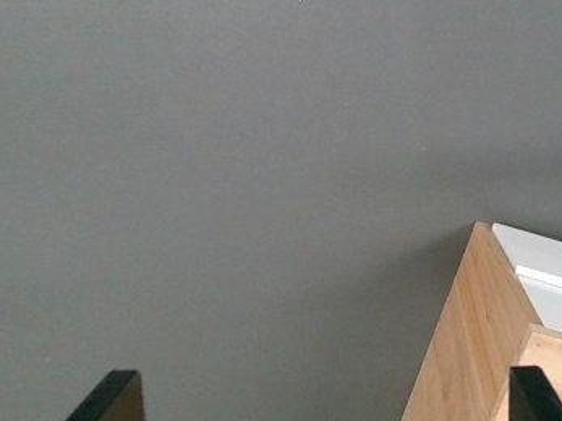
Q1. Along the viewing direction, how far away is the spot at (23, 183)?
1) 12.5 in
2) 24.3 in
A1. 2)

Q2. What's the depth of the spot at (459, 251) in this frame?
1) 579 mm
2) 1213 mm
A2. 1)

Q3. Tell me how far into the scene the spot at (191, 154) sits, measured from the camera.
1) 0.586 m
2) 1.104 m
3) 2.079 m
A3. 1)

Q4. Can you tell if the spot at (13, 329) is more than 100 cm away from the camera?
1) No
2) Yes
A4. 1)

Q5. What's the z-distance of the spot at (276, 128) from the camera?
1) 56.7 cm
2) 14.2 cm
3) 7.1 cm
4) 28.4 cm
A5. 1)

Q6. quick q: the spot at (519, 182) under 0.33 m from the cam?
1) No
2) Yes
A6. 1)

